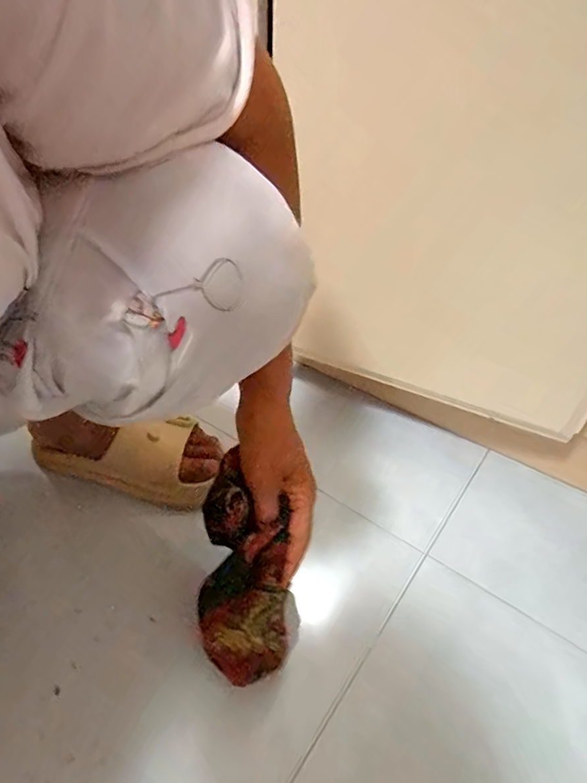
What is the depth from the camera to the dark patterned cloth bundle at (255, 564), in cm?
42.5
